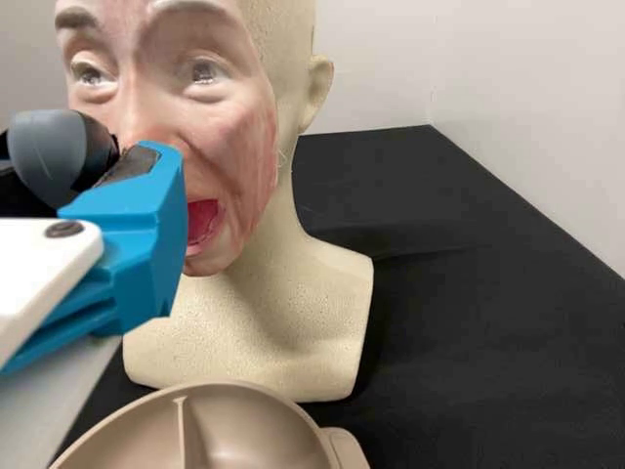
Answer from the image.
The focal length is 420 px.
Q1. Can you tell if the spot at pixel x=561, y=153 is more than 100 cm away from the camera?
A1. no

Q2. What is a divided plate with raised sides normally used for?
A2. Serving food in separate portions

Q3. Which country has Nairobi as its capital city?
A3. Kenya

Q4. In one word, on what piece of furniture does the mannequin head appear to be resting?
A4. Table

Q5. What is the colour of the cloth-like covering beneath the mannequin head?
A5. Black

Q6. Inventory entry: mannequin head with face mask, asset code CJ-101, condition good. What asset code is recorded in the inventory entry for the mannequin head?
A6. CJ-101

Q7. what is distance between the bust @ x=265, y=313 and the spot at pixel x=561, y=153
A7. about 41 cm

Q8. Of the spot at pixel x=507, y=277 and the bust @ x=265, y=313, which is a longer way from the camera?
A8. the spot at pixel x=507, y=277

